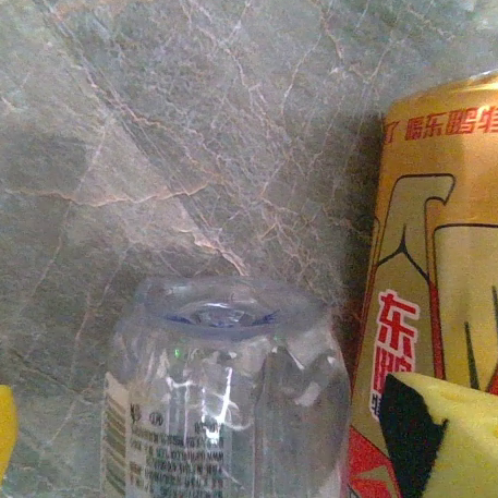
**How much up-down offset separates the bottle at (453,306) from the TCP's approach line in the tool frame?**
16 mm up

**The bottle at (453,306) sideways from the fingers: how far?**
58 mm to the right

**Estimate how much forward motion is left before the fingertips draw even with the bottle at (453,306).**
12 mm

